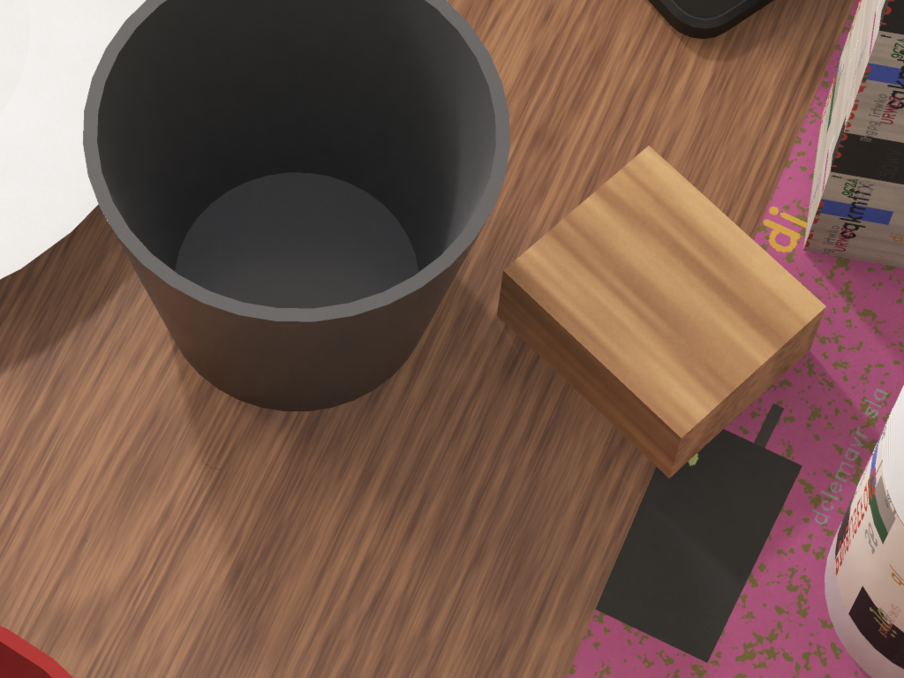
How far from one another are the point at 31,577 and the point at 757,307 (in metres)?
0.174

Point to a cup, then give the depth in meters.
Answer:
(296, 181), 0.711 meters

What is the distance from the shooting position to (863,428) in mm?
696

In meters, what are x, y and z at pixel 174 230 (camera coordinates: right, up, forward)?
(-0.064, 0.025, 0.695)

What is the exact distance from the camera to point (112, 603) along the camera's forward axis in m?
0.669

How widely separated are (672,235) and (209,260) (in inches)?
4.24

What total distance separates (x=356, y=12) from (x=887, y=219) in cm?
13.3

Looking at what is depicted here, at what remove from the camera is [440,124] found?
66.9 centimetres

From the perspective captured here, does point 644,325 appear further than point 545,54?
No

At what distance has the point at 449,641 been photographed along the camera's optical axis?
2.195ft

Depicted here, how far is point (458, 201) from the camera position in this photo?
666 millimetres

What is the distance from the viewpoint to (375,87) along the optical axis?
0.680 meters

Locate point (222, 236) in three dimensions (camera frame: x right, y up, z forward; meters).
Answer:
(-0.054, 0.024, 0.704)

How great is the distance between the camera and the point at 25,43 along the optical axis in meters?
0.723

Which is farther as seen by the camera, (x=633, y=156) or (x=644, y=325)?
(x=633, y=156)

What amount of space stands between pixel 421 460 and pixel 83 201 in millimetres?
98

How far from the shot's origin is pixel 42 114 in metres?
0.709
